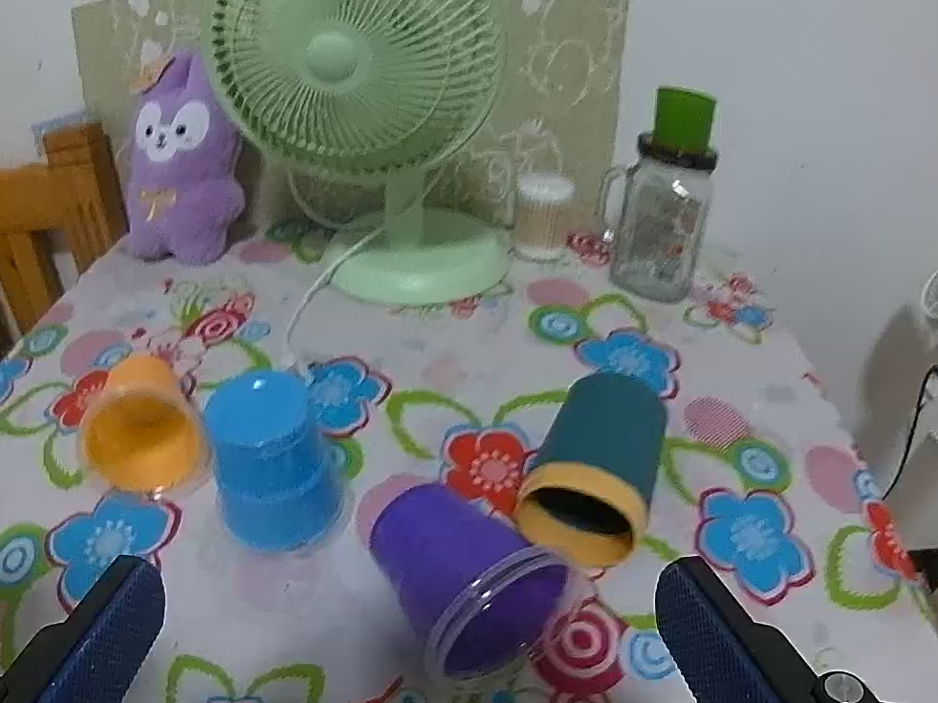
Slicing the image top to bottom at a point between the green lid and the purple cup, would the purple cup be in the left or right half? left
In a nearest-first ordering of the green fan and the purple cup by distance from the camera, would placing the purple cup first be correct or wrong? correct
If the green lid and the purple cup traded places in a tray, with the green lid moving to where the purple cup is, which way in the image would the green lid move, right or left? left
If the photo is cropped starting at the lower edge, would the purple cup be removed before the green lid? yes
